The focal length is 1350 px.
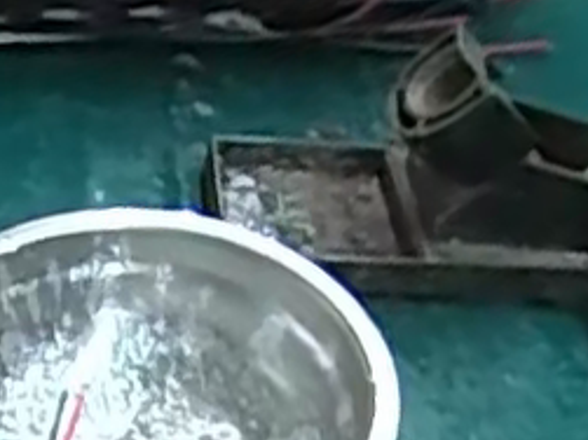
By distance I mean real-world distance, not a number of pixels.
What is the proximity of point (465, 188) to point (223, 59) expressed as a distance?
145mm

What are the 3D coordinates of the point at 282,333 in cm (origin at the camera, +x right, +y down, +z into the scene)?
(-0.3, 3.2, 38.1)

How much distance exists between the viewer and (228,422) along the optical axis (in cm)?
38.1

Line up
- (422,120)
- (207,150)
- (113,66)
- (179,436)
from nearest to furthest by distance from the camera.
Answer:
(179,436)
(422,120)
(207,150)
(113,66)

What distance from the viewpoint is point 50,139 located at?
47.3cm

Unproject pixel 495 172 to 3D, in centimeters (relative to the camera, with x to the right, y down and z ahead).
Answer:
(6.3, -1.5, 43.6)

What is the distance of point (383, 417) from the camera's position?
340mm

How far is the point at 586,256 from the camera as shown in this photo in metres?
0.453

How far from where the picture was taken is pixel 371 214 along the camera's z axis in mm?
470

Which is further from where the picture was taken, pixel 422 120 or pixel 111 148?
pixel 111 148

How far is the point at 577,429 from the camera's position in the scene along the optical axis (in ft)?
1.333

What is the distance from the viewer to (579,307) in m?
0.449

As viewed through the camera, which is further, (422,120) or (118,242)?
(422,120)

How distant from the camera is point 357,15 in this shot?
0.559m

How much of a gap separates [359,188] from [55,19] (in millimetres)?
149

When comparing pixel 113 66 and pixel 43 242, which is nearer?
pixel 43 242

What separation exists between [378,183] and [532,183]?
0.060 meters

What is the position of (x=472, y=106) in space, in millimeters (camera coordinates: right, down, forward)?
(54, -35, 421)

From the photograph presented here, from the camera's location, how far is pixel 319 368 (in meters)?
0.370

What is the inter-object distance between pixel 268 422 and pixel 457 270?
0.104 m

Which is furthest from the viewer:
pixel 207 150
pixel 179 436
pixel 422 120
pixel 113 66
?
pixel 113 66

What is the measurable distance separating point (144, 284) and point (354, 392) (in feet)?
0.245
